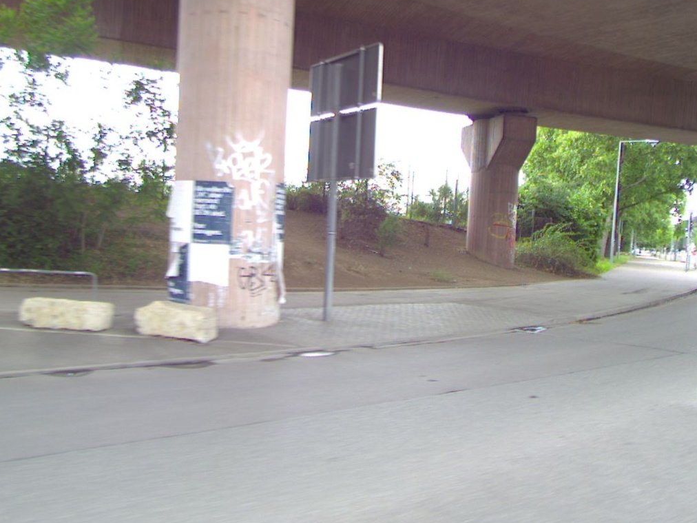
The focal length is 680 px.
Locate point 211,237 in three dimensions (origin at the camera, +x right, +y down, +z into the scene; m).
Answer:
(-2.27, -0.38, 11.02)

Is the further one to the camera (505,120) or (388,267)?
(505,120)

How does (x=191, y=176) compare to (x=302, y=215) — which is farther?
(x=302, y=215)

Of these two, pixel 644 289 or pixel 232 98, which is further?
pixel 644 289

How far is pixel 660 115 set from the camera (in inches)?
1157

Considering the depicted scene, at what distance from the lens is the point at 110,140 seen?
17.8m

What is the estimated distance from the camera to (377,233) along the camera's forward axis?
23.7 m

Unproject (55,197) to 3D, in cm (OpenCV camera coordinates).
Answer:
(-679, -142, 1519)

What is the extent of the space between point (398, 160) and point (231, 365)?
24.2 meters

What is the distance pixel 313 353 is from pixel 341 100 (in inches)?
212

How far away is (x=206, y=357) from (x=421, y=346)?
330 centimetres

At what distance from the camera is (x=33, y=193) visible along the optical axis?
642 inches

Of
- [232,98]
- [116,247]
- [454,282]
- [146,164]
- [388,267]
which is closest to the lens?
[232,98]

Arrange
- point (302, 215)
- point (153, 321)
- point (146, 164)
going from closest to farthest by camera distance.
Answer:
1. point (153, 321)
2. point (146, 164)
3. point (302, 215)

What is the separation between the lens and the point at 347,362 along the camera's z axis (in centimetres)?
871

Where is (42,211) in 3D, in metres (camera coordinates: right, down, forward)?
(-7.43, -1.16, 15.88)

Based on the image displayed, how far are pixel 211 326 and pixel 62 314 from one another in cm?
232

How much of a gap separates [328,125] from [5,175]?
982 centimetres

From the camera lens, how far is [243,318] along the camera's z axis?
11210 millimetres

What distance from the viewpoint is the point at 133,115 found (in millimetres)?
17687

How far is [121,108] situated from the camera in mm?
18554

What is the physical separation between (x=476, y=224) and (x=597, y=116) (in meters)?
6.80

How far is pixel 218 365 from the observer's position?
8118mm
